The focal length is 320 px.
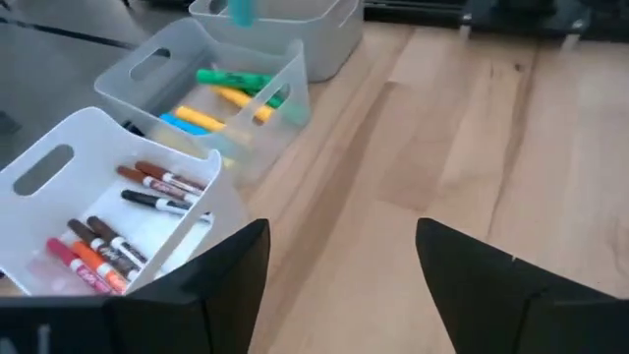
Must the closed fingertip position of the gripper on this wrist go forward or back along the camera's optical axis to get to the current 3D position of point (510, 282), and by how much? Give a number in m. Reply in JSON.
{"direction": "back", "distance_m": 0.046}

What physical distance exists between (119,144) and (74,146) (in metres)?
0.039

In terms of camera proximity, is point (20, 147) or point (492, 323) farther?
point (20, 147)

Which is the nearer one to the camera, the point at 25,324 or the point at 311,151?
the point at 25,324

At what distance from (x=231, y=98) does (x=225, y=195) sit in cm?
18.1

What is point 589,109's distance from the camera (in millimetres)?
292

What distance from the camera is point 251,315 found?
0.086 metres

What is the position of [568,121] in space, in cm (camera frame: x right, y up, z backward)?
(23.1, 5.4, -28.9)

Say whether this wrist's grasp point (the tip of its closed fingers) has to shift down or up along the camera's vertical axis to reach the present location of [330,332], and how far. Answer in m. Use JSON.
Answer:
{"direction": "down", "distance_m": 0.090}

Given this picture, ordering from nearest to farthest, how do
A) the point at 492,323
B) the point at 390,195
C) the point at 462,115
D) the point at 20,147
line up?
1. the point at 492,323
2. the point at 390,195
3. the point at 462,115
4. the point at 20,147

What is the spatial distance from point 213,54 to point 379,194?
0.963 feet

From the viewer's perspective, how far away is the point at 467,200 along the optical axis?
265mm

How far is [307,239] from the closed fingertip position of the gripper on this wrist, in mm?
167

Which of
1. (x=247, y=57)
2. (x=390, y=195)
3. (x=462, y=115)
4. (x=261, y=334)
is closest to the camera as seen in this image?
(x=261, y=334)

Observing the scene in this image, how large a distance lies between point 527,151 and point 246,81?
29.3 cm

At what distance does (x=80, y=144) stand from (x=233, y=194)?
18.7 centimetres

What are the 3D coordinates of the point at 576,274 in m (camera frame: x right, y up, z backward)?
(0.179, -0.066, -0.217)

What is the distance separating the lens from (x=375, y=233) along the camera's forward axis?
264 mm

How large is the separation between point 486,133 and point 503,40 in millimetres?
148

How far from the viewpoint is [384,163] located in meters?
0.302

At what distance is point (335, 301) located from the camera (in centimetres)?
23.8

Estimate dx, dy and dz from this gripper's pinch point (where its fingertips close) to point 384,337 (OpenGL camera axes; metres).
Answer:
(0.036, -0.090, -0.108)

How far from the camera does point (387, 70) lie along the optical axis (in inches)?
14.95

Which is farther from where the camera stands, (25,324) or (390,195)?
(390,195)

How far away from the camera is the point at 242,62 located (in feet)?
1.269

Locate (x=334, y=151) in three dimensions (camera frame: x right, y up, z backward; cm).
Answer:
(1.8, 2.8, -32.3)

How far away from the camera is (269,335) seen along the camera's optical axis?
23.3 cm
